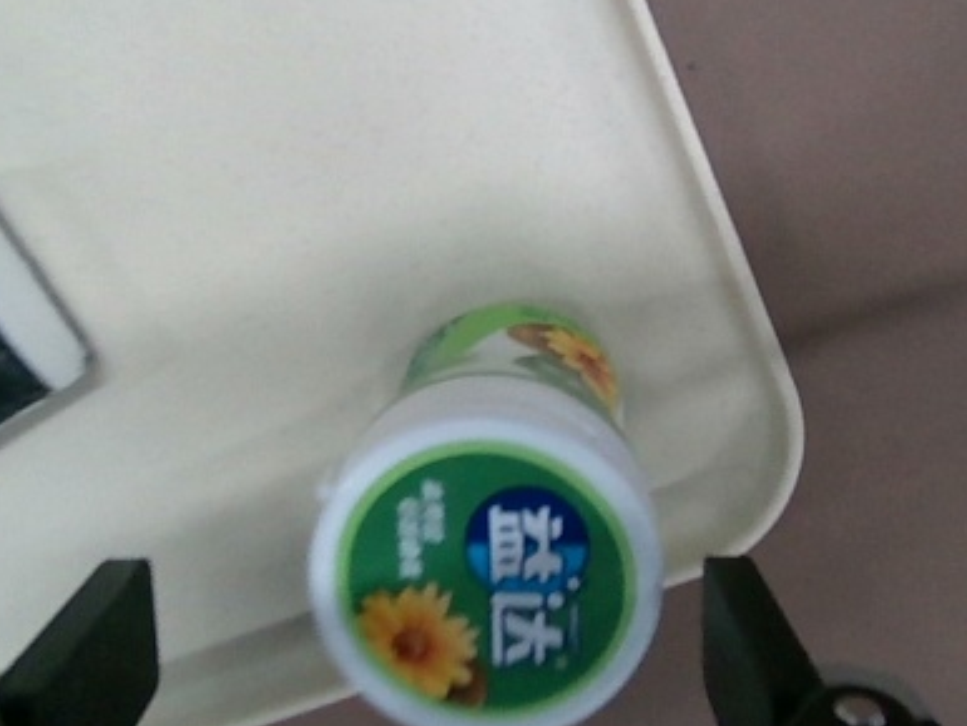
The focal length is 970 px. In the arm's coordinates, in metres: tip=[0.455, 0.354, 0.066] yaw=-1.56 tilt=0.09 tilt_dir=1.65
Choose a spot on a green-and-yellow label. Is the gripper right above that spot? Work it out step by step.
Green-and-yellow label: pixel (483, 568)
Where the gripper would land: (437, 570)
Error right in the picture ~ 0.008 m
Error up in the picture ~ 0.004 m
Picture right, in the arm's axes = (cos(yaw), sin(yaw)) = (cos(-1.56), sin(-1.56)) = (0.011, -1.000)
Picture up, in the arm's axes = (-sin(yaw), cos(yaw)) = (1.000, 0.011)
Move = error right * picture right + error up * picture up = 0.008 * (0.011, -1.000) + 0.004 * (1.000, 0.011) = (0.004, -0.008) m
Goal = tip + move = (0.455, 0.354) + (0.004, -0.008) = (0.459, 0.346) m
Distance to move = sqrt(0.004**2 + (-0.008)**2) = 0.009 m
Lined up (within 0.02 m)? 0.009 < 0.02, so yes
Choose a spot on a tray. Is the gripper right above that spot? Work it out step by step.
Tray: pixel (312, 11)
Where the gripper would land: (437, 570)
Error right in the picture ~ -0.037 m
Error up in the picture ~ 0.095 m
Picture right, in the arm's axes = (cos(yaw), sin(yaw)) = (cos(-1.56), sin(-1.56)) = (0.011, -1.000)
Picture up, in the arm's axes = (-sin(yaw), cos(yaw)) = (1.000, 0.011)
Move = error right * picture right + error up * picture up = -0.037 * (0.011, -1.000) + 0.095 * (1.000, 0.011) = (0.095, 0.038) m
Goal = tip + move = (0.455, 0.354) + (0.095, 0.038) = (0.550, 0.392) m
Distance to move = sqrt(0.095**2 + 0.038**2) = 0.102 m
Lined up (within 0.02 m)? 0.102 >= 0.02, so no
